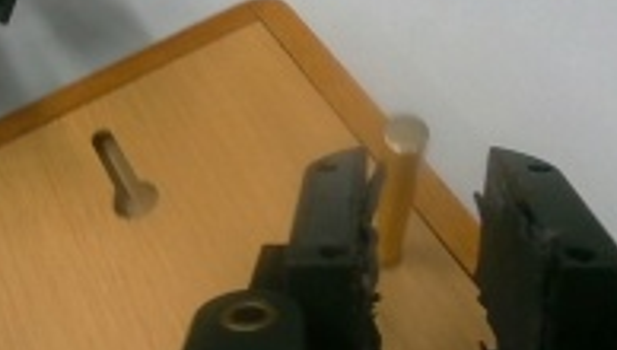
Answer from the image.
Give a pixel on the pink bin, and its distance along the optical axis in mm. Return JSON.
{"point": null, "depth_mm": null}
Is the distance from the camera to pixel (551, 294) greater than the distance to the upright brass peg? Return JSON.
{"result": false}
